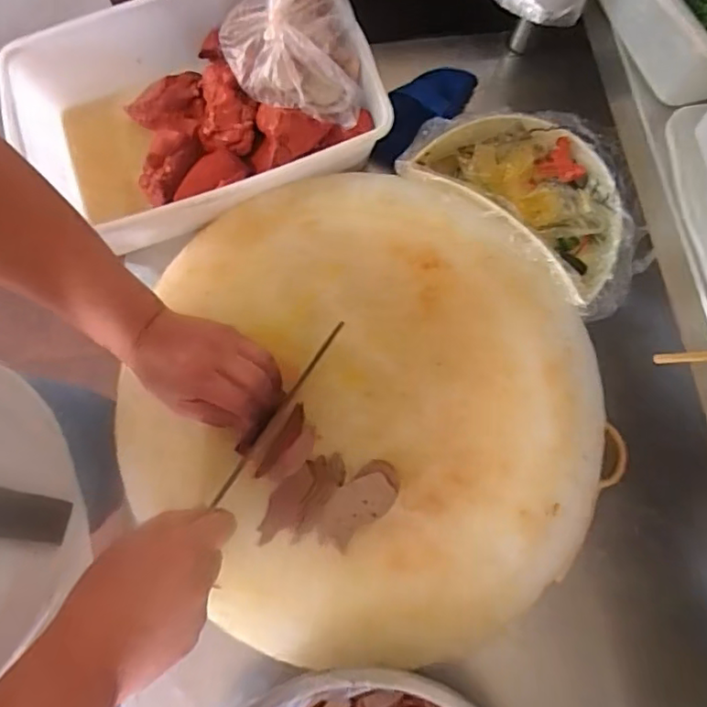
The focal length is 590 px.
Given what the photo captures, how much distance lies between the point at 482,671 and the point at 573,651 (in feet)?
0.309

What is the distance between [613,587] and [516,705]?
0.149 meters

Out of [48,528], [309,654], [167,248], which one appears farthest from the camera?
[167,248]

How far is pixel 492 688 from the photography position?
64.6 centimetres

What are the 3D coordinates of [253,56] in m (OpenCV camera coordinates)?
(-0.113, -0.337, 0.616)

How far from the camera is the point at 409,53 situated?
0.753 meters

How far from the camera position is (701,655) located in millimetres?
632

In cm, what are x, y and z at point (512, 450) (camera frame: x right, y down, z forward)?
(15.1, 8.6, 58.2)

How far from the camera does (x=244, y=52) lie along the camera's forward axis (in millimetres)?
623

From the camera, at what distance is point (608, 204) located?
0.631 m

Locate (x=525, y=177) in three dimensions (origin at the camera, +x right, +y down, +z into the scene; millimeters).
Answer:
(201, -208, 660)

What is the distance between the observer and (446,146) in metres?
0.654

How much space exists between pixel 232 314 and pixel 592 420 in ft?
1.220

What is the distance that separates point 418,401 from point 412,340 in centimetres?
6.1

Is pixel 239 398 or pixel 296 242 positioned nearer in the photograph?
pixel 239 398

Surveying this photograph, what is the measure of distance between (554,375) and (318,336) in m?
0.238

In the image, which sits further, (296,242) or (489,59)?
(489,59)

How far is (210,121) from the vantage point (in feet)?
2.142

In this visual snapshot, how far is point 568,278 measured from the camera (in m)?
0.610

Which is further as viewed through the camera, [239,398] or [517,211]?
[517,211]

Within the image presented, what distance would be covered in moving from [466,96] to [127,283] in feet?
1.562

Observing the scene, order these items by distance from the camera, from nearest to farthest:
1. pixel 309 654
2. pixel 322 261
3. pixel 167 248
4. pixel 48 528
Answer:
1. pixel 48 528
2. pixel 309 654
3. pixel 322 261
4. pixel 167 248

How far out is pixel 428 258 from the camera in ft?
2.048
